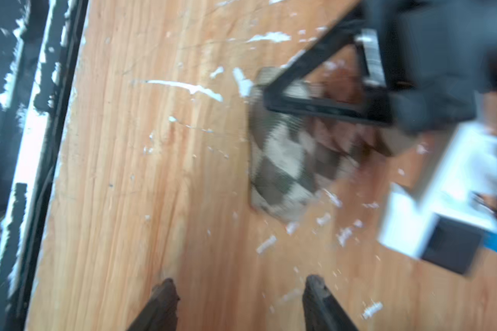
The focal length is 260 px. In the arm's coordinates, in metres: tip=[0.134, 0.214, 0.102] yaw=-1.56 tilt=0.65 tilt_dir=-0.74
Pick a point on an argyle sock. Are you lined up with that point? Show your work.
Argyle sock: pixel (281, 164)
Where the gripper would land, going straight down: (178, 222)
Error right in the image ~ 0.061 m
Error up in the image ~ 0.036 m
Image right, in the arm's axes = (cos(yaw), sin(yaw)) = (cos(-1.56), sin(-1.56)) = (0.011, -1.000)
Image up, in the arm's axes = (-sin(yaw), cos(yaw)) = (1.000, 0.011)
Move = error right * image right + error up * image up = 0.061 * (0.011, -1.000) + 0.036 * (1.000, 0.011) = (0.037, -0.061) m
New position = tip + move = (0.134, 0.214) + (0.037, -0.061) = (0.171, 0.153) m
Length of the move = sqrt(0.037**2 + (-0.061)**2) = 0.071 m
Lined up (within 0.02 m)? 0.071 >= 0.02, so no
